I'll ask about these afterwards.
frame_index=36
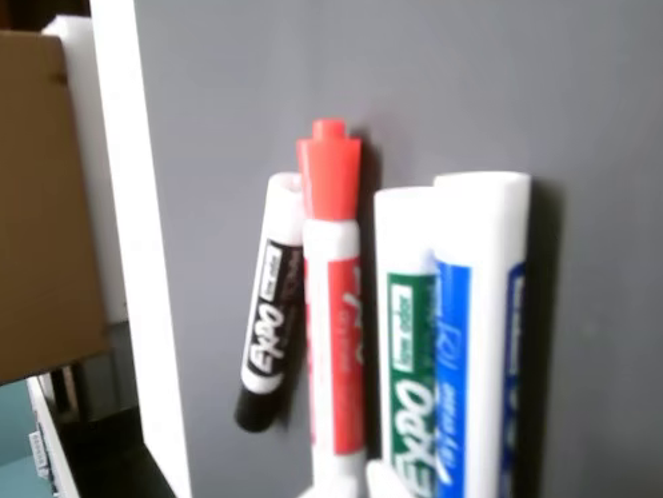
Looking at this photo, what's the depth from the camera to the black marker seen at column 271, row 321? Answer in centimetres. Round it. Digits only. 18
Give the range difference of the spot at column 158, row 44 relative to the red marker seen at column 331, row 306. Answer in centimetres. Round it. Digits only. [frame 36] 11
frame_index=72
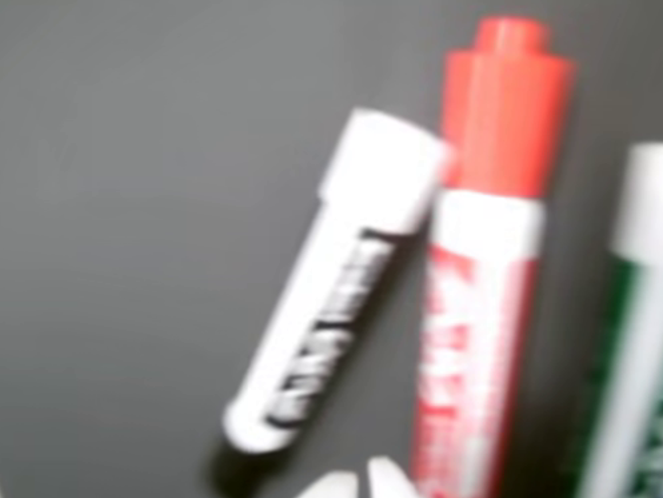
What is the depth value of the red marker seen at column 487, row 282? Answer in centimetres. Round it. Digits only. 9
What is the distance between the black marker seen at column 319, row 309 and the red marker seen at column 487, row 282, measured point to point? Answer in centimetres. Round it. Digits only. 4
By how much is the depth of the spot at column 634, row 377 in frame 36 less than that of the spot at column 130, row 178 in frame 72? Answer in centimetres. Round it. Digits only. 5
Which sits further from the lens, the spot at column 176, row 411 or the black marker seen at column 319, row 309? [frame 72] spot at column 176, row 411
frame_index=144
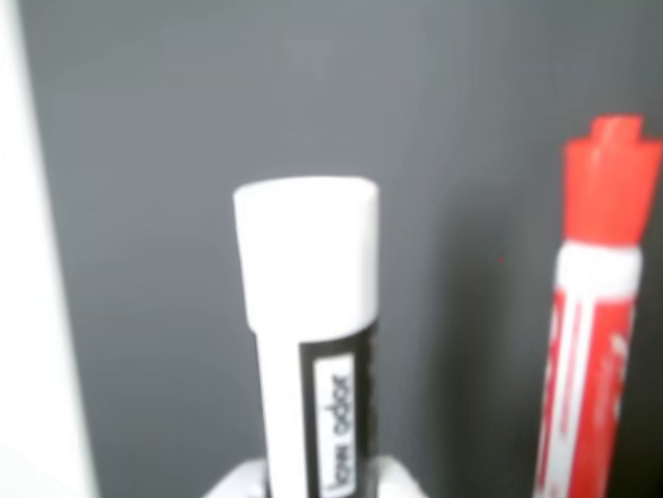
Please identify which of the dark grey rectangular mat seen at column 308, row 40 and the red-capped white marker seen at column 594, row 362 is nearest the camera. red-capped white marker
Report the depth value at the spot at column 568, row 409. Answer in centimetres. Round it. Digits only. 11
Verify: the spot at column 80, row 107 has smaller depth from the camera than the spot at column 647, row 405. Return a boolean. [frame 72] False
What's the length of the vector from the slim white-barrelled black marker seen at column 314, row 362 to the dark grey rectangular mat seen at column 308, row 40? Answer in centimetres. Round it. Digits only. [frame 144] 9
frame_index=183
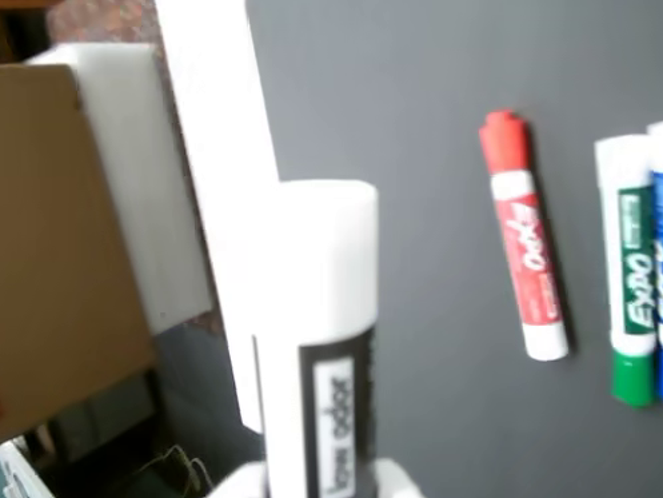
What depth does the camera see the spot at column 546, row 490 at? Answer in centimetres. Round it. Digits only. 27
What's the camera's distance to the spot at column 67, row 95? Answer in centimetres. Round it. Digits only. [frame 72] 14
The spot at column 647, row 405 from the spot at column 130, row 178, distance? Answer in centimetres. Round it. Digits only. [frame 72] 14
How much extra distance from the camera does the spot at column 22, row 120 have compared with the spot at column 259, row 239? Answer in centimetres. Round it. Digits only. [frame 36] 35
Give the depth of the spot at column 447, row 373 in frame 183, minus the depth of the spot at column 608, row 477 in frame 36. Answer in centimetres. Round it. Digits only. 20
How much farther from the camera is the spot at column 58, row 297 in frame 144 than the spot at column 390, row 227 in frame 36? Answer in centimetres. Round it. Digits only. 9
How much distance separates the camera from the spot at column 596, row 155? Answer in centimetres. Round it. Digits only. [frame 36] 9
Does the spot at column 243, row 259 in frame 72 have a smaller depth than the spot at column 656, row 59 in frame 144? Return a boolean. False
